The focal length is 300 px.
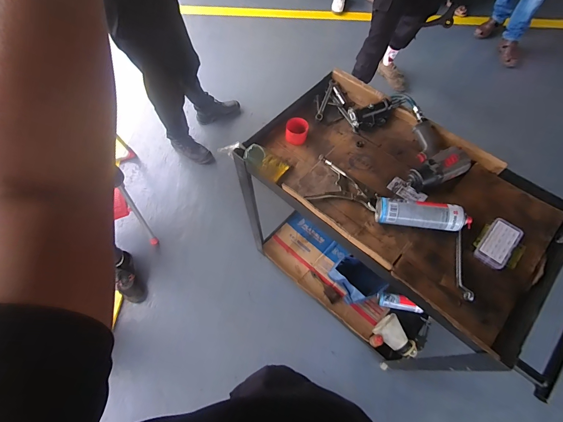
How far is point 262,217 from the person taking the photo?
152.3 centimetres

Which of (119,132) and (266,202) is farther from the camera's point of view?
(119,132)

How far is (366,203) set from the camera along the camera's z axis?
80.2 centimetres

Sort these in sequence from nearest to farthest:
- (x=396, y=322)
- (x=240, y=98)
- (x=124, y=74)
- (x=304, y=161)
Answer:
(x=304, y=161) → (x=396, y=322) → (x=124, y=74) → (x=240, y=98)

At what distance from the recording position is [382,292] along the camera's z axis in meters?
1.406

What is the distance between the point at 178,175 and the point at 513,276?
172.1 cm

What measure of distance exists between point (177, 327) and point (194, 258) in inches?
14.06

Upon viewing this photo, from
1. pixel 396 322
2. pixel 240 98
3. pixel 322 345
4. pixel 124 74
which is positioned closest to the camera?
pixel 396 322

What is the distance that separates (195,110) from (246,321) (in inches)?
56.47

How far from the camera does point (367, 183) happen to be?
851mm

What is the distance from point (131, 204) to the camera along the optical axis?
1559 mm

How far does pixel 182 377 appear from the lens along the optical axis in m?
1.421

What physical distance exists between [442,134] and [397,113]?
0.145 meters

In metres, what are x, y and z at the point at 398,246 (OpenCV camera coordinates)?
(0.289, 0.087, 0.743)

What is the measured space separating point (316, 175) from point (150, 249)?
47.56 inches

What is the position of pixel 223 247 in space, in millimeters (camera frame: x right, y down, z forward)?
(-320, 198, 1655)

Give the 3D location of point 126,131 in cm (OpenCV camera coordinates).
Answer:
(-99.9, -50.9, 194.5)

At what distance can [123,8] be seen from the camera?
1.135m

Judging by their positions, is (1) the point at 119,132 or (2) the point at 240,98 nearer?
(1) the point at 119,132

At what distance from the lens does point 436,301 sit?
69.5 centimetres

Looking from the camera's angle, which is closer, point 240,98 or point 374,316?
point 374,316

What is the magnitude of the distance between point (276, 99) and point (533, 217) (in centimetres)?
201.6

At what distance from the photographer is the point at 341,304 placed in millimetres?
1452
